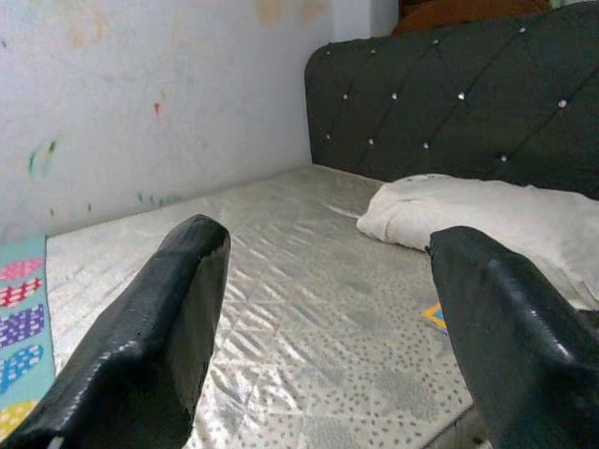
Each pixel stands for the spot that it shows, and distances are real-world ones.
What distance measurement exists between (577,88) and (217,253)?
1186 mm

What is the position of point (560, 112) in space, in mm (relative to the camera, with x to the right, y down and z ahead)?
(687, -288, 1010)

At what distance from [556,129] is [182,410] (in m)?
1.224

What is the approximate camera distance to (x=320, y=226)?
1220 mm

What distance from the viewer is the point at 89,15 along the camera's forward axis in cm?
126.7

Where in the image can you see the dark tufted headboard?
(450,102)

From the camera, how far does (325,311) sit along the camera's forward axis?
0.814m

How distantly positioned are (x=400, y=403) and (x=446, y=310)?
0.565 metres

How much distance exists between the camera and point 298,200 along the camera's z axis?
4.781 feet

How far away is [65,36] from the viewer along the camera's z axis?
1.247 m

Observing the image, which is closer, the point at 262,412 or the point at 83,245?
the point at 262,412

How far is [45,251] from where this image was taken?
1224 mm

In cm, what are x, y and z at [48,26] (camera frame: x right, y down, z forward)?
(-80.6, -62.1, 121.6)

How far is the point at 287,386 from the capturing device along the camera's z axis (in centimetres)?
63.8

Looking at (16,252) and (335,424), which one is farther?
(16,252)

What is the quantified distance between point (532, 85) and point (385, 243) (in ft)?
1.933

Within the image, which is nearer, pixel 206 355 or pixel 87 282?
pixel 206 355

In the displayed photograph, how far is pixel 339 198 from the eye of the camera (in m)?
1.442
